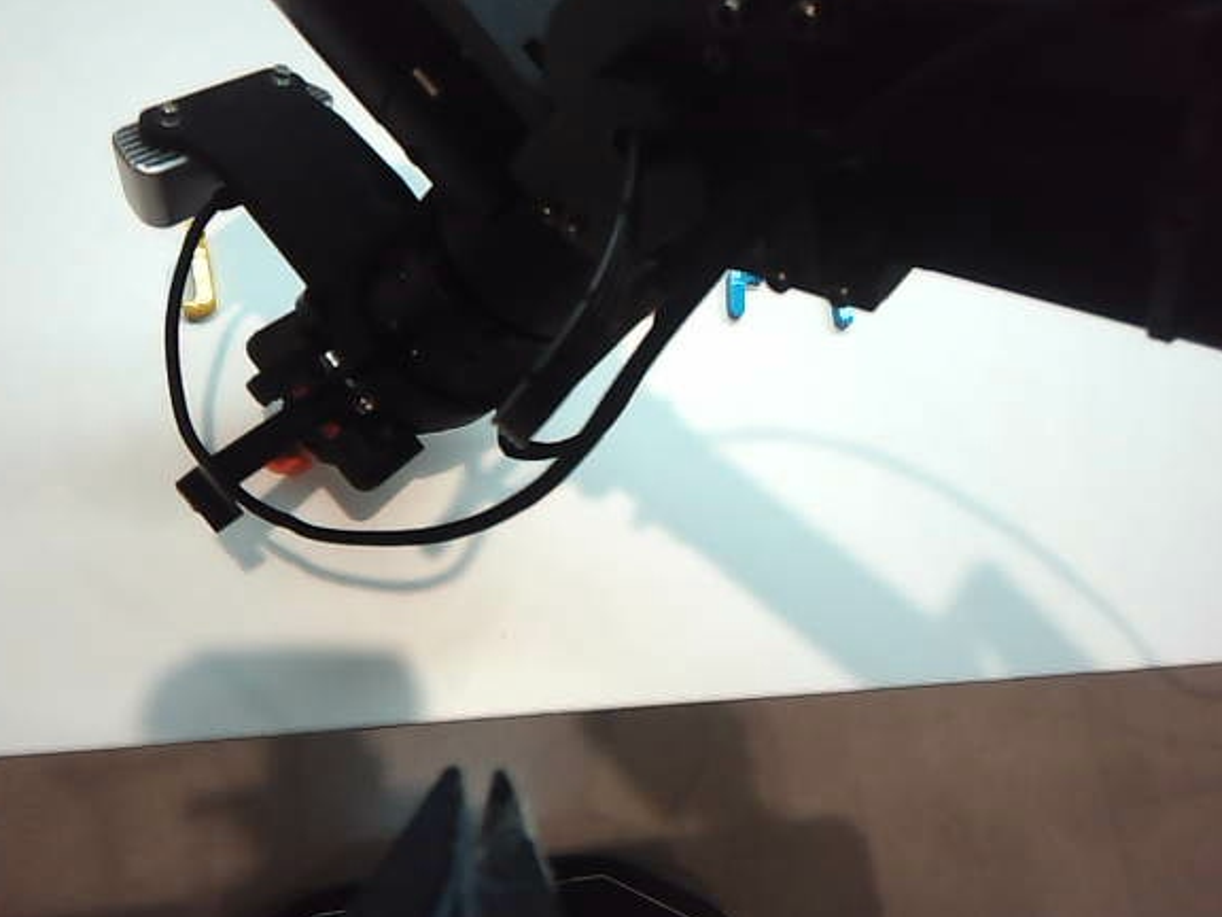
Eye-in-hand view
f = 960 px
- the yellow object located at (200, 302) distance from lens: 39 centimeters.
